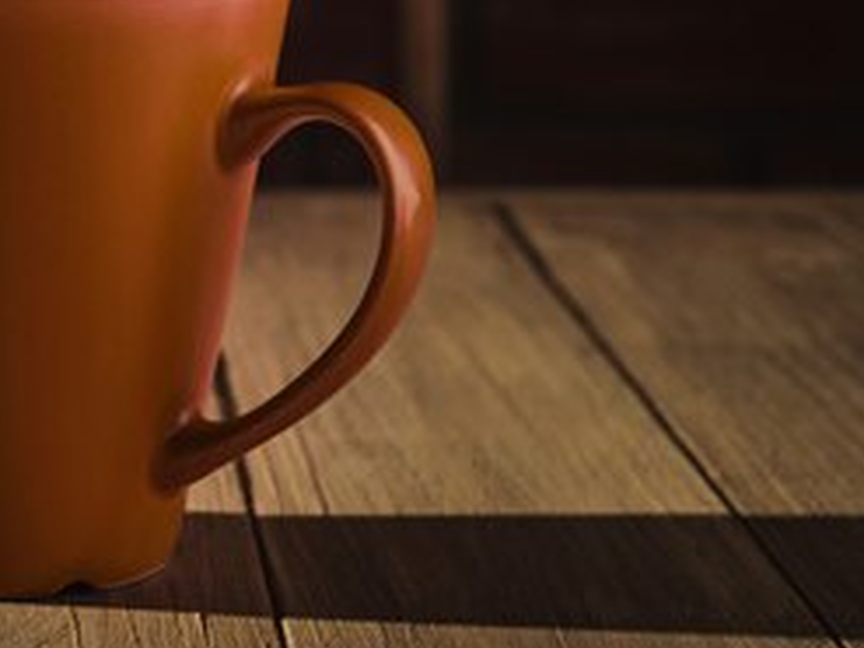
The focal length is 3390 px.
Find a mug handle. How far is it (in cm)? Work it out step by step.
Location: (379, 292)
Opposite edges: (183, 488), (379, 96)
Apparent size = sqrt((379 - 183)^2 + (488 - 96)^2) = 438 px
Physical size ≈ 7.2 cm
Distance = focal length * physical size / apparent size = 3390 * 7.2 / 438 = 55.7 cm
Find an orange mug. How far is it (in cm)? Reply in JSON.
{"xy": [15, 239], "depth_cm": 54.9}
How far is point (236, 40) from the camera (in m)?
0.559
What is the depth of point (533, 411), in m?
0.650
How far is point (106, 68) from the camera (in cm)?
54.6
